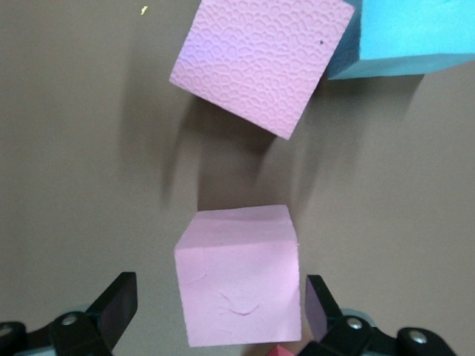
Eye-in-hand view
Which is farther from the robot gripper's fingertips: the small matte pink foam cube at (236, 255), or the teal-blue cube at (393, 37)?

the teal-blue cube

Which side is the pink block at (254, 57) on compared to the teal-blue cube at (393, 37) in the image, right or left?

left

Starting at the pink block at (254, 57) in the picture, would you move down or up to reach the small matte pink foam cube at (236, 255)?

down

